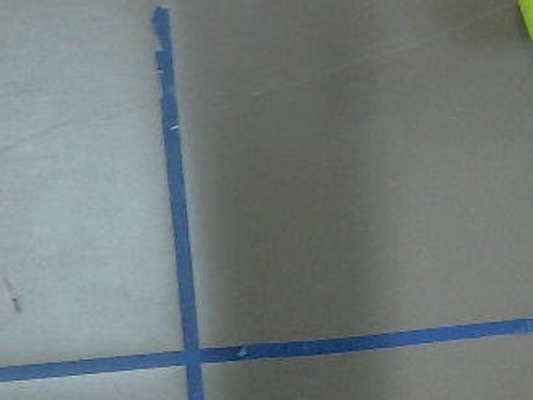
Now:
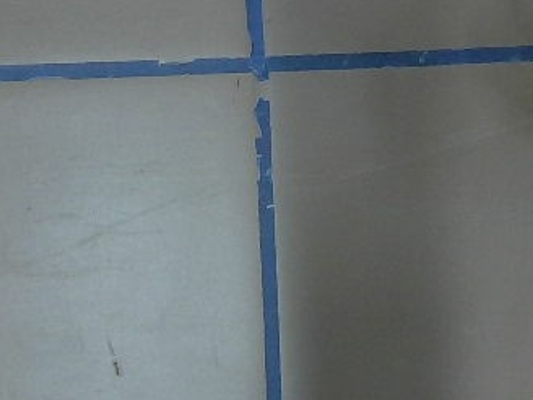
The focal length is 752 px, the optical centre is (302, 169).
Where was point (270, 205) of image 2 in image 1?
[175, 126]
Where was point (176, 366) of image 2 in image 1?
[80, 301]
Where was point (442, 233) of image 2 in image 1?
[363, 152]
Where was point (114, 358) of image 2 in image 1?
[13, 294]
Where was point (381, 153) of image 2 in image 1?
[295, 67]
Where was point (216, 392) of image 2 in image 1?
[126, 326]
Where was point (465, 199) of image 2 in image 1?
[387, 115]
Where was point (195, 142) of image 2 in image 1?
[88, 57]
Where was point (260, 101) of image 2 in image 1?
[158, 9]
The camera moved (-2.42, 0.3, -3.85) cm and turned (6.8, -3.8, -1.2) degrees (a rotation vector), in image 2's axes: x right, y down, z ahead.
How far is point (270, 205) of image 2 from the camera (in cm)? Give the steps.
Match in image 1: (175, 126)
Lens distortion: small
With the camera's turn undone = (175, 126) rotated by (-6.8, 3.8, 1.2) degrees = (226, 213)
Shift in x = 226 - 270 = -44 px
Pixels from centre = 226 - 302 = -76 px
Depth = (focal length * move right - pixels from centre * move ahead) / shift = (752 * (-2.42) - (-76) * (-3.85)) / (-44) = (-1819.84 - 292.6) / (-44) = -2112.44 / (-44) = 48.0 cm
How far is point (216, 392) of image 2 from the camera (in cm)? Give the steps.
Match in image 1: (126, 326)
Lens distortion: small
With the camera's turn undone = (126, 326) rotated by (-6.8, 3.8, 1.2) degrees = (169, 416)
Shift in x = 169 - 216 = -47 px
Pixels from centre = 169 - 302 = -133 px
Depth = (focal length * move right - pixels from centre * move ahead) / shift = (752 * (-2.42) - (-133) * (-3.85)) / (-47) = (-1819.84 - 512.05) / (-47) = -2331.89 / (-47) = 49.6 cm
